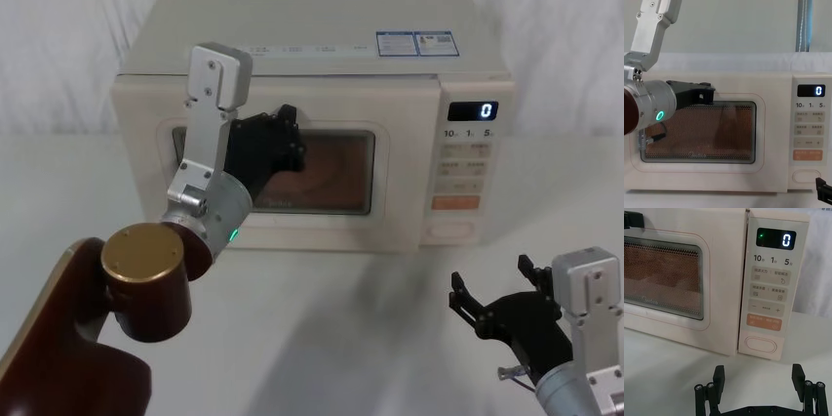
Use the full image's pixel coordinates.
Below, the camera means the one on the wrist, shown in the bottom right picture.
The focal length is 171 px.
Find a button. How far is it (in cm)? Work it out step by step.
Location: (760, 345)
Opposite edges: (745, 341), (776, 348)
Apparent size = √((776 - 745)² + (348 - 341)²) = 32 px
True size ≈ 5.8 cm
Depth = focal length · true size / apparent size = 171 · 5.8 / 32 = 31.0 cm
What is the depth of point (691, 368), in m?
0.296
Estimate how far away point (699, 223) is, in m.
0.245
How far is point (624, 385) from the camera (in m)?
0.255
